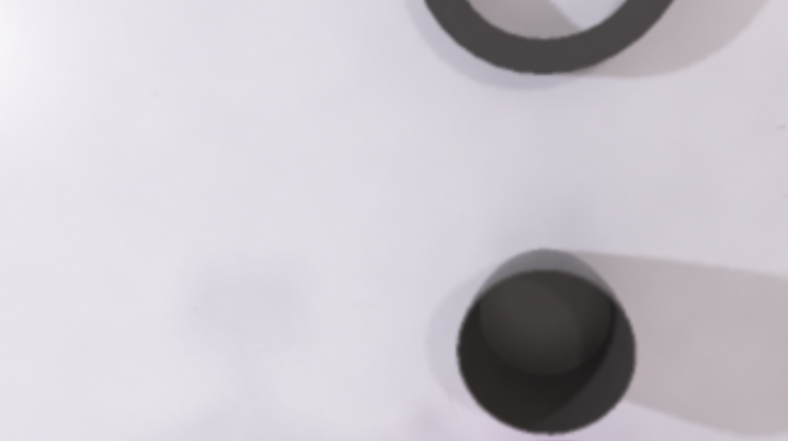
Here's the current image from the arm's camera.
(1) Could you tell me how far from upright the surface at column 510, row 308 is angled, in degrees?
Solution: 90 deg
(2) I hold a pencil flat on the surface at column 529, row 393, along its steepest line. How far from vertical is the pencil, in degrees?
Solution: 6 deg
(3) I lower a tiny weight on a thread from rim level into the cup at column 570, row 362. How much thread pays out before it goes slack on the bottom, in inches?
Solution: 2 inches
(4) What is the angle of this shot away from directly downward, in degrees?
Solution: 14 deg
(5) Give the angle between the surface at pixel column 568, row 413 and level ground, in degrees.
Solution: 87 deg
